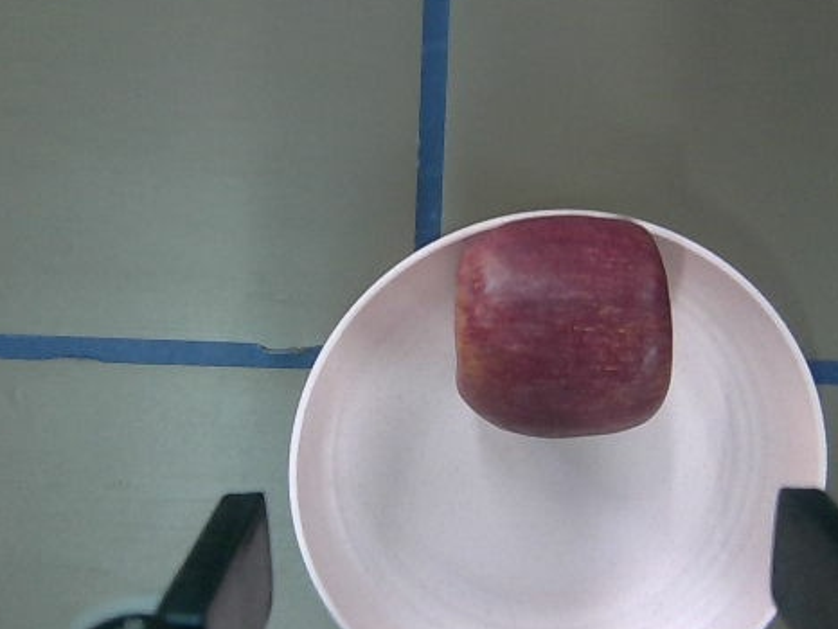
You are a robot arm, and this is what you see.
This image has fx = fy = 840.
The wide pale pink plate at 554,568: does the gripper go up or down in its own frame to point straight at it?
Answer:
down
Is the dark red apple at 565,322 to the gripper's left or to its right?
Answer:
right
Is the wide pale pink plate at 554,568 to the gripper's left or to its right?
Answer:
right
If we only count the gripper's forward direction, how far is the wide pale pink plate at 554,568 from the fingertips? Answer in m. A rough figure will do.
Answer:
0.16
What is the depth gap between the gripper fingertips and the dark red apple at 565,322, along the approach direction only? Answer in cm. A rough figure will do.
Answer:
9
